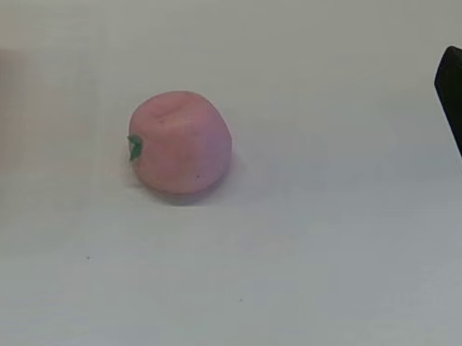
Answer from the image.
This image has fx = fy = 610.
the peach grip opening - 6 centimetres
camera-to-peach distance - 33 centimetres
